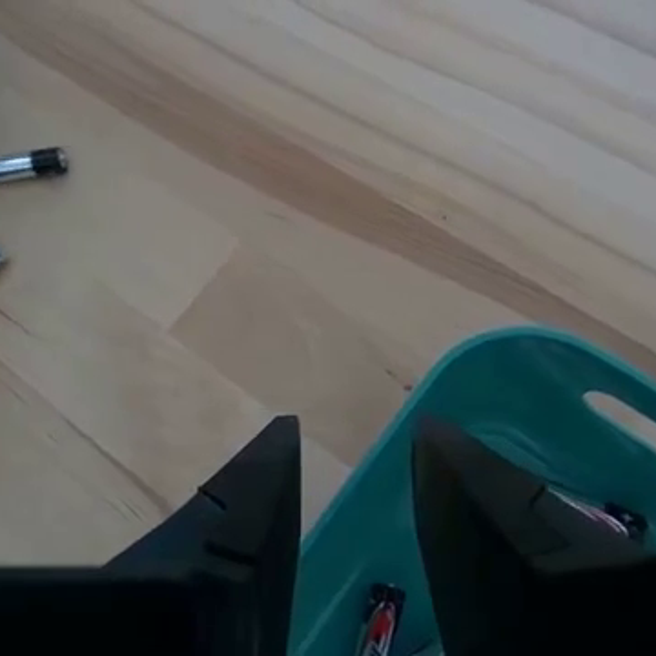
Question: Is the teal tray located at <525, 365> left or right of the gripper, and by how much in cm?
Answer: 5.2 cm right

Question: Along the line the hand is pointing, how far ahead of the fingertips does the teal tray located at <525, 365> lie in cm?
Answer: 4.9 cm

